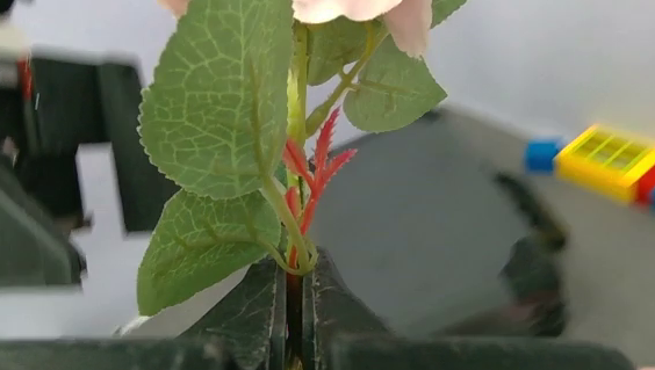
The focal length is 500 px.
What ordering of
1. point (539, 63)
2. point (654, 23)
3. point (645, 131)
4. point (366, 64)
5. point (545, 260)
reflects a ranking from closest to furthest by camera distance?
point (366, 64)
point (545, 260)
point (654, 23)
point (645, 131)
point (539, 63)

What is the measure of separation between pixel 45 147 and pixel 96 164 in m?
0.477

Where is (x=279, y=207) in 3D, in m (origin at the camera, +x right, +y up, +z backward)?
(-0.011, -0.005, -0.109)

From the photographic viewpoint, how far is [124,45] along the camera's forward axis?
64.5 cm

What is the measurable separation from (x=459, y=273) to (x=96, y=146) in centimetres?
33.7

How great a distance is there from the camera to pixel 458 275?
18.52 inches

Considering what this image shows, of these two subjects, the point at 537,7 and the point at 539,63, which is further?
the point at 539,63

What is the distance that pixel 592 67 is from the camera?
0.600m

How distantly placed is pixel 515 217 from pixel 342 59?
412mm

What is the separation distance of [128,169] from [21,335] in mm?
611

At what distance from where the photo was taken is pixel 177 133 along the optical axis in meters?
0.089

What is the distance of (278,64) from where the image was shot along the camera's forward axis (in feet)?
0.293

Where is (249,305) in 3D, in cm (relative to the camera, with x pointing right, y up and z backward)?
(-1.5, -2.3, -9.3)

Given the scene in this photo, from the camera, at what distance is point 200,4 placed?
0.249 feet

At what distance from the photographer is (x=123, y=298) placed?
78.0 centimetres

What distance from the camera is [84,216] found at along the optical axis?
0.877 ft

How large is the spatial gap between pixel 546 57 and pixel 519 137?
5.14 inches

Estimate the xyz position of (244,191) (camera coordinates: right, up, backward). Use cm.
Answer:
(-1.7, -0.1, -10.2)

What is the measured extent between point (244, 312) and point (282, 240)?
0.118ft

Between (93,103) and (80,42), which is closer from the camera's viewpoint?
(93,103)

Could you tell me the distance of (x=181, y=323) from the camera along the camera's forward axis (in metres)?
0.705

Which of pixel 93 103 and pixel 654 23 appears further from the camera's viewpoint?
pixel 654 23

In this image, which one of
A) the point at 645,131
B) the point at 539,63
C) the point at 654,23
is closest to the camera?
the point at 654,23
